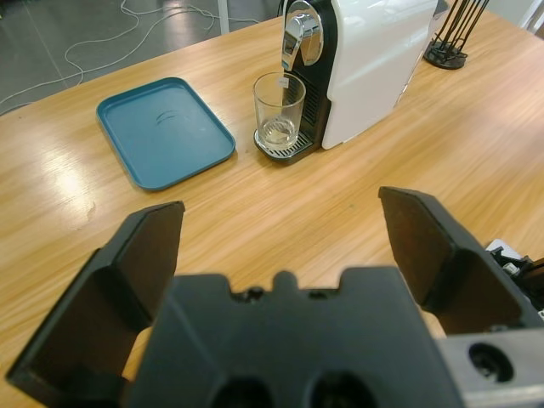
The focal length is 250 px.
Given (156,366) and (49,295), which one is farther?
(49,295)

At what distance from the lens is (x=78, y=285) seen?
0.065 meters

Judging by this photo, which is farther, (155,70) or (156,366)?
(155,70)

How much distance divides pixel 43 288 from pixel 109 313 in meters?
0.340

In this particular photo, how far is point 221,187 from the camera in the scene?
39.2cm

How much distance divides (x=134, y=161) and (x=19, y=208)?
17.1 centimetres

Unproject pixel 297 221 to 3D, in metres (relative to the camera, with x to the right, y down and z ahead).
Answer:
(0.029, 0.001, 0.370)

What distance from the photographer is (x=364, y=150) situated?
1.452ft

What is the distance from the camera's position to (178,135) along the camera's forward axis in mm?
433

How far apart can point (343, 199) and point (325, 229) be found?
62 millimetres

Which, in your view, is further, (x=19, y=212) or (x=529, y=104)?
(x=529, y=104)

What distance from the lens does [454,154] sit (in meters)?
0.449

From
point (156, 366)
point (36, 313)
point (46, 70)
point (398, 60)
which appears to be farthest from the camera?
point (46, 70)

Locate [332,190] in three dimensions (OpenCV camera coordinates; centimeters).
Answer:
(8.7, -4.7, 39.9)

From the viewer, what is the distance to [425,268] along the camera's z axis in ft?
0.276

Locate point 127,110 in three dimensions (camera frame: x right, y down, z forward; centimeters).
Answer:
(-27.1, -19.8, 45.4)

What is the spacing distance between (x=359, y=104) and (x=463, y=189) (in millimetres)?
222

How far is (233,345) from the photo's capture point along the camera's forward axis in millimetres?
45

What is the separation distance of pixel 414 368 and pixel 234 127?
466 millimetres

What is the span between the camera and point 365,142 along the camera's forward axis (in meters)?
0.452

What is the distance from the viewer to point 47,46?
179.7cm

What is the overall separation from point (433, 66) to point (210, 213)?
24.02 inches

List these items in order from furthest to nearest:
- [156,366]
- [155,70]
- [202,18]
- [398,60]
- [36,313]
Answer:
[202,18] → [155,70] → [398,60] → [36,313] → [156,366]
